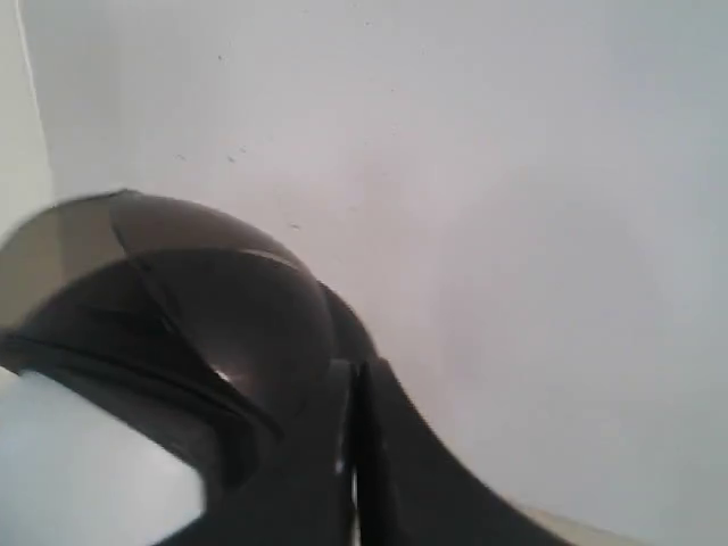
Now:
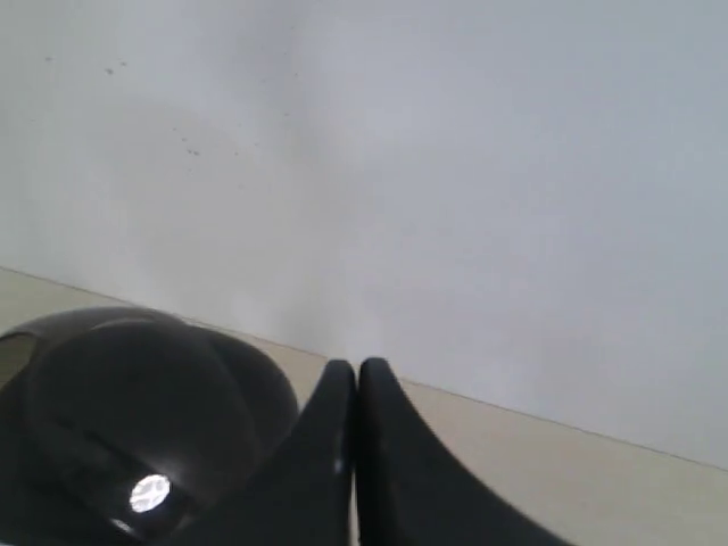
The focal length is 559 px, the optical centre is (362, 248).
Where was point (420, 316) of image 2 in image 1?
[524, 405]
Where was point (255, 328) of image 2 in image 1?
hidden
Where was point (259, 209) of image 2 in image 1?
[353, 279]
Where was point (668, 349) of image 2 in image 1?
out of view
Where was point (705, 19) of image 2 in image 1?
out of view
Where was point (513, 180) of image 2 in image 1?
[627, 218]
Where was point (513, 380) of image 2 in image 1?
[647, 498]
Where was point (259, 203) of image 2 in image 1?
[353, 271]
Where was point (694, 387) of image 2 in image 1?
out of view
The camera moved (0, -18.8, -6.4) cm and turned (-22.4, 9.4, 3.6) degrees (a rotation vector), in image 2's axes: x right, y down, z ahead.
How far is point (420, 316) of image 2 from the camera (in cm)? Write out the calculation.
Match in image 1: (524, 405)
Lens distortion: small
Corrected for the turn = (524, 405) rotated by (22.4, -9.4, -3.6) degrees = (426, 173)
Parallax in y = 173 - 316 = -143 px
Pixels from centre = 173 - 248 = -75 px
Depth = (focal length × move down - pixels from centre × move ahead) / parallax = (559 × (-18.8) - (-75) × (-6.4)) / (-143) = (-10509.2 - 480) / (-143) = -10989.2 / (-143) = 76.8 cm
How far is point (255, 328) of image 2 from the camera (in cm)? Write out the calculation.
Match in image 1: hidden, so can't triangulate
Depth by eye ≈ 90.7 cm
